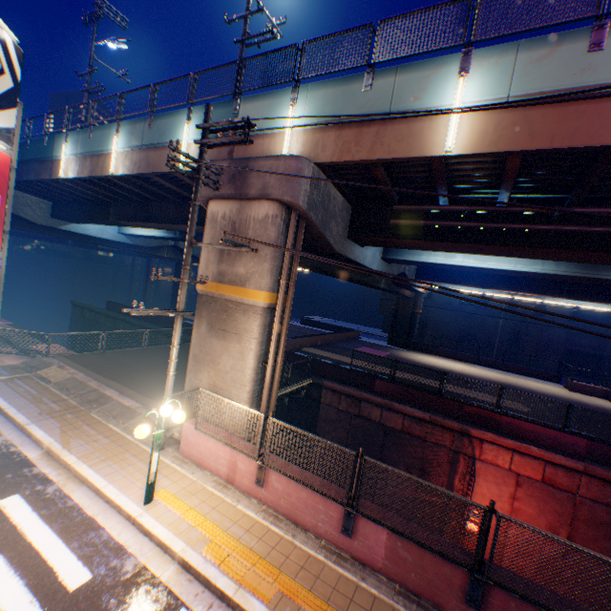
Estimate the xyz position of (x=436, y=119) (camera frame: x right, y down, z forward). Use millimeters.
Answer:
(3409, -4822, 7934)

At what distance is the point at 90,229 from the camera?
27672 millimetres

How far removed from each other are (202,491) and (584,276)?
1673 cm

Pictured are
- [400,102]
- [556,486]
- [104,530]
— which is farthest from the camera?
[556,486]

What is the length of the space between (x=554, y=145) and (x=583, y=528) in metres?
15.3

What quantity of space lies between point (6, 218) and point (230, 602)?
705 inches

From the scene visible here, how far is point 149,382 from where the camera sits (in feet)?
44.5

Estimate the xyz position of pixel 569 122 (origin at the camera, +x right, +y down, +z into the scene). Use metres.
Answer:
(5.74, -3.97, 6.64)

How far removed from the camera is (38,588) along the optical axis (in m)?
5.06

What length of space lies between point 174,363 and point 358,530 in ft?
20.6

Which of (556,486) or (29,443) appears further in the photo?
(556,486)

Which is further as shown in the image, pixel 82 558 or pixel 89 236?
pixel 89 236

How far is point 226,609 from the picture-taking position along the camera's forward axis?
5.19m

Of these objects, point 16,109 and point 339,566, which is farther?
point 16,109

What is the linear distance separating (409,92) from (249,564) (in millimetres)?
11652

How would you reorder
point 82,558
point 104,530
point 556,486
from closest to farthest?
point 82,558 → point 104,530 → point 556,486

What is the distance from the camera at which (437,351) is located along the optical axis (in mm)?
35750

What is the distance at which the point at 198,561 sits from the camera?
5754mm

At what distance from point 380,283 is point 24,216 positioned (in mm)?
27944

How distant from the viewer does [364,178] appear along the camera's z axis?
1052 cm

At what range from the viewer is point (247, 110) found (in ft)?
35.9

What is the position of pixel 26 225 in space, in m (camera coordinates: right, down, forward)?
(-22.75, -6.49, 24.89)

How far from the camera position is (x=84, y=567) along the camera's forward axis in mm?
5516
